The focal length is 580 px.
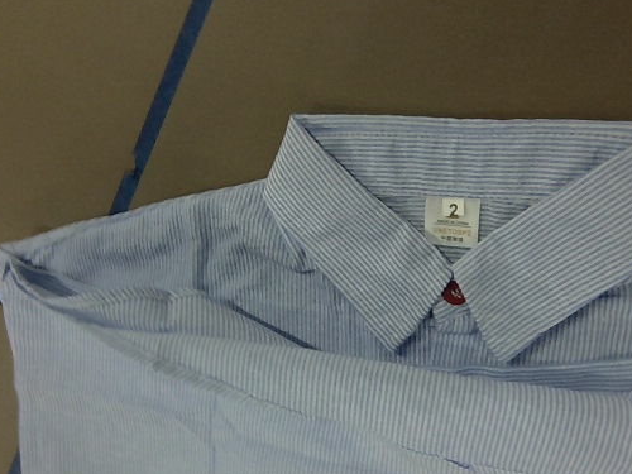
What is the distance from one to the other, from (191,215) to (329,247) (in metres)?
0.078

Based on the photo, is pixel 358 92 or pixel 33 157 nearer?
pixel 358 92

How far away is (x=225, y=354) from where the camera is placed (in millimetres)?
307

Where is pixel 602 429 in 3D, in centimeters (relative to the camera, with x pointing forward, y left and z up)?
(24.4, -12.4, -8.3)

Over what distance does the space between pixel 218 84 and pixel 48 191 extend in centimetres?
12.8

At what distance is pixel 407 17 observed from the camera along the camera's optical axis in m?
0.266

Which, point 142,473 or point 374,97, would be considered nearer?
point 374,97

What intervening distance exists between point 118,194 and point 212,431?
0.143 m

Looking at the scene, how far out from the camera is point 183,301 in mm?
321

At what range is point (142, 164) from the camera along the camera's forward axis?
325 millimetres

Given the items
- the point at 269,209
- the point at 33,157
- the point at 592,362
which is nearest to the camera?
the point at 592,362

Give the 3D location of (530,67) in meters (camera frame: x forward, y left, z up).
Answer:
(0.253, -0.093, 0.074)

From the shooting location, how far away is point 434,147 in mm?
270

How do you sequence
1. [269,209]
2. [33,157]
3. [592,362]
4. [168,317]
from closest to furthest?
[592,362]
[269,209]
[168,317]
[33,157]

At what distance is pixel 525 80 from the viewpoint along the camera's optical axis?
255 mm

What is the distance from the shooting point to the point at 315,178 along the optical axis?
0.288m

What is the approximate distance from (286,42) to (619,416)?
0.229m

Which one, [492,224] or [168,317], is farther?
[168,317]

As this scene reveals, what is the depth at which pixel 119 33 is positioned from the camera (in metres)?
0.311

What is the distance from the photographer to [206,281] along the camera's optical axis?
1.052 feet

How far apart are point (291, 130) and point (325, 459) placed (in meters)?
0.169

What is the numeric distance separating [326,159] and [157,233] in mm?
104

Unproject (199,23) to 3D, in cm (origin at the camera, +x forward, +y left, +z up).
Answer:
(29.9, 5.8, 10.6)
